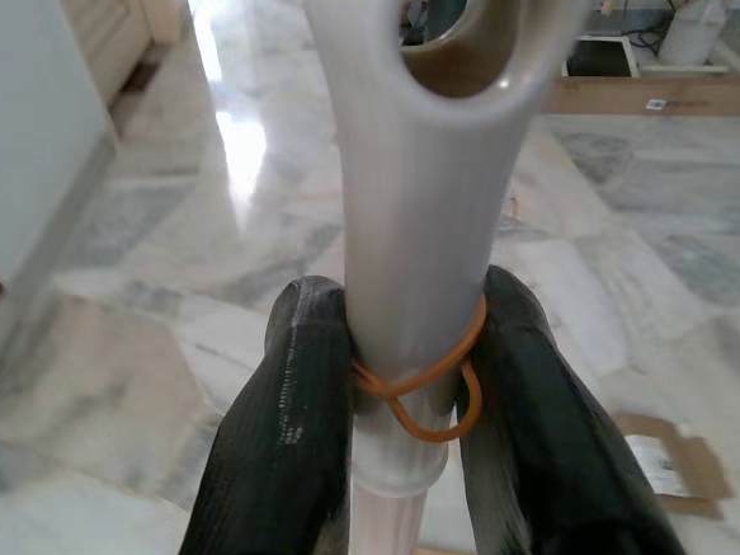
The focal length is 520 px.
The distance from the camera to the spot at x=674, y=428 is 86.3 centimetres.
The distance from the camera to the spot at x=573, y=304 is 103.4 centimetres.
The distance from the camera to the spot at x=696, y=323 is 101.6 centimetres.
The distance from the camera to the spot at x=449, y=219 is 6.1 centimetres.
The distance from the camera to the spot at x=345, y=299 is 7.6 centimetres.
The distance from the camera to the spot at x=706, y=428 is 87.3 centimetres.
